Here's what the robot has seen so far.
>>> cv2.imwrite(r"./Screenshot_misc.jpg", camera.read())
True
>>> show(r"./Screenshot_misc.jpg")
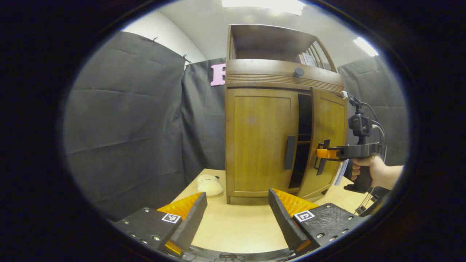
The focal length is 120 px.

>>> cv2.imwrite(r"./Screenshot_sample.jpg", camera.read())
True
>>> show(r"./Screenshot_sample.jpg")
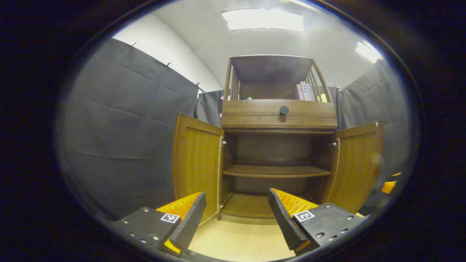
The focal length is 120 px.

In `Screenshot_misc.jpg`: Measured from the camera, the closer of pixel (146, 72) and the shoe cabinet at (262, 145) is the shoe cabinet at (262, 145).
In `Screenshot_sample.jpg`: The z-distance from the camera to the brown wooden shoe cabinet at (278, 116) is 375 millimetres.
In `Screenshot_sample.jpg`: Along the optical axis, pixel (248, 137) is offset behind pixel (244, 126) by 304 millimetres.
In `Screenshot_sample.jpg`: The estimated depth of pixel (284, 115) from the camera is 372 millimetres.
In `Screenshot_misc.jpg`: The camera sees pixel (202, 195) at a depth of 138 millimetres.
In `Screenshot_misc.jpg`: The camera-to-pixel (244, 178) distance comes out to 472 millimetres.
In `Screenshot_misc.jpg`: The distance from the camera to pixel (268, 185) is 466 millimetres.
